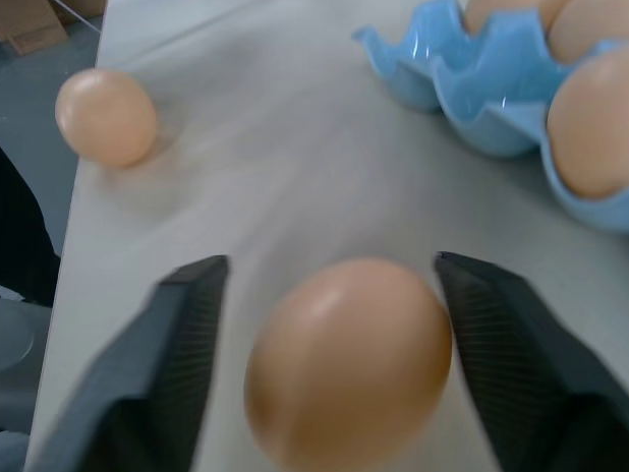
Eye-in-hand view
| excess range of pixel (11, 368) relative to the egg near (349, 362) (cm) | 21.8 |
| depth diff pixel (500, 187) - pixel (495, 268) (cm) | 5.4 |
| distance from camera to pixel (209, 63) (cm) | 24.4 |
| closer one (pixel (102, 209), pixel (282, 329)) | pixel (282, 329) |
